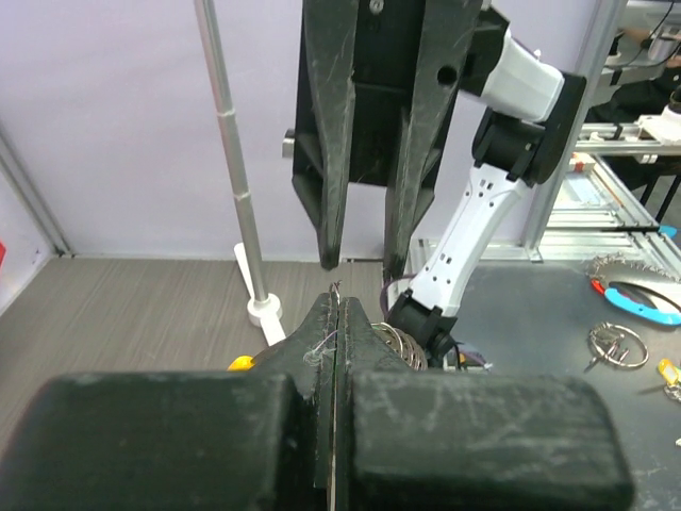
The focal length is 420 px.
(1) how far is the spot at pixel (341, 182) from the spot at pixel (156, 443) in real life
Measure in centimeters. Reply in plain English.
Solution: Around 13 cm, point to point.
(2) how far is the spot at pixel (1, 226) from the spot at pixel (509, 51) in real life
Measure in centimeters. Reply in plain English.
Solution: Around 90 cm, point to point.
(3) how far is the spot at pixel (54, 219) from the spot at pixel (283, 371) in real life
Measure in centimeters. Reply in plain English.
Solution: Around 99 cm, point to point.
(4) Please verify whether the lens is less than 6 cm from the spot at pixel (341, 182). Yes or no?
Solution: No.
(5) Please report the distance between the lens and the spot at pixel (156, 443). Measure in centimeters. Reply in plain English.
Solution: It's about 3 cm away.
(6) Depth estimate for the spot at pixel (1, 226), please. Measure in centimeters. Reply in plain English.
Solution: Approximately 78 cm.
